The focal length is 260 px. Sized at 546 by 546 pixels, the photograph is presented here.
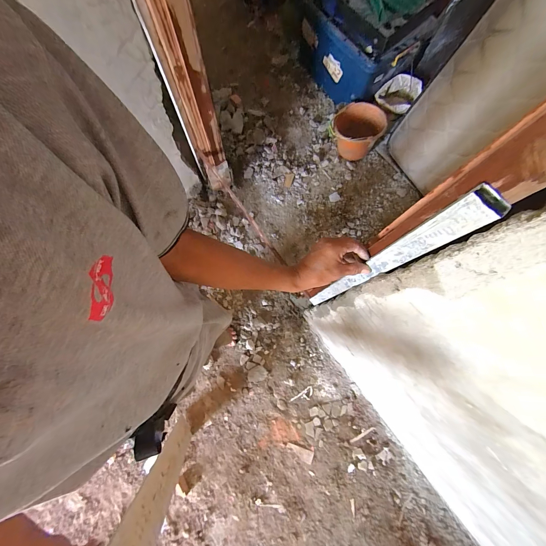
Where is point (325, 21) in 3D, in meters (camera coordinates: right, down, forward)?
(0.275, -1.319, 1.381)

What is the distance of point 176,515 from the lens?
4.049 feet

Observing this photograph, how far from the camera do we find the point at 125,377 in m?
0.314

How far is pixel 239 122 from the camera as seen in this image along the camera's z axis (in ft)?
5.106

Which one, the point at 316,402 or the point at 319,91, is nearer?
the point at 316,402

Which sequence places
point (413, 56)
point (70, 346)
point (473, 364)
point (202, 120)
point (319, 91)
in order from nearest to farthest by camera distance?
point (70, 346), point (473, 364), point (202, 120), point (413, 56), point (319, 91)

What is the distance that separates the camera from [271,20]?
1.745 m

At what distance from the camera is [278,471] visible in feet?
4.280

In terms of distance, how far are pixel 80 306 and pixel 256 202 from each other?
140.6 cm

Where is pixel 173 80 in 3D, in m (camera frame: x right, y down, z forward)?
(-0.319, -0.616, 0.843)

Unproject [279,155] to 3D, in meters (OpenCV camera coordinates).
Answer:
(0.041, -0.713, 1.594)

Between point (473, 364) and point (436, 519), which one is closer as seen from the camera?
point (473, 364)

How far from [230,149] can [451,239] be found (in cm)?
148.9

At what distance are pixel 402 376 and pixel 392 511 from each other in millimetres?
1088

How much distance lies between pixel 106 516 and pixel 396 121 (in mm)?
2482

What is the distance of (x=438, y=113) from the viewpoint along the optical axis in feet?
4.265

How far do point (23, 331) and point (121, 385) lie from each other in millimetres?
176

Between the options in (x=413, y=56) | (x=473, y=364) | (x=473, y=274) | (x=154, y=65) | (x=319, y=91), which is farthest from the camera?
(x=319, y=91)

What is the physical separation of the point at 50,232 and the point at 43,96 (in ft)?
0.254

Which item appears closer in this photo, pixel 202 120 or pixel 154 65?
pixel 154 65

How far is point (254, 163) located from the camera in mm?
1548

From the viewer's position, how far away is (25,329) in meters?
0.165

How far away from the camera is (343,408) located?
1.371 meters
